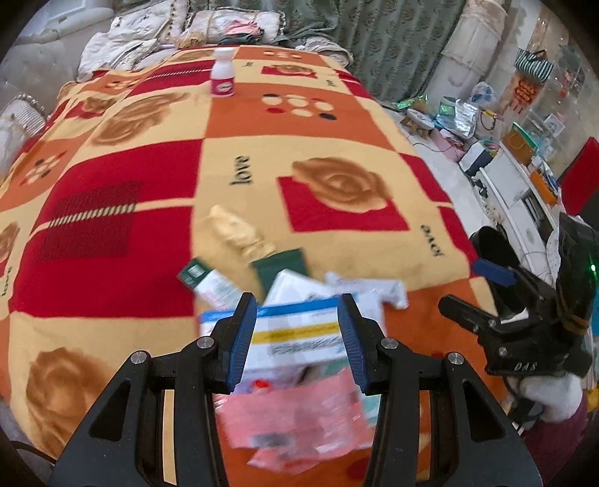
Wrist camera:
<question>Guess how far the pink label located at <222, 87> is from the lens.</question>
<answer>14.3 in</answer>
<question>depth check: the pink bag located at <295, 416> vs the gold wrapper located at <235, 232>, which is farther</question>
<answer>The gold wrapper</answer>
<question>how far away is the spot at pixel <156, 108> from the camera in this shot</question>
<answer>13.0 in</answer>
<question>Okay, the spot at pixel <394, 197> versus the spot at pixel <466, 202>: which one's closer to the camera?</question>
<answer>The spot at pixel <394, 197></answer>
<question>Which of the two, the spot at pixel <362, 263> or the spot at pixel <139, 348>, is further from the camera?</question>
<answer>The spot at pixel <362, 263></answer>
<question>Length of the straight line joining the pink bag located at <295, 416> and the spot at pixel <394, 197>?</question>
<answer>11.6 in</answer>
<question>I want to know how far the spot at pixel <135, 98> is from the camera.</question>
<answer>14.0 in</answer>
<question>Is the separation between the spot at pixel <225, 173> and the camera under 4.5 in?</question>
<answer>No</answer>
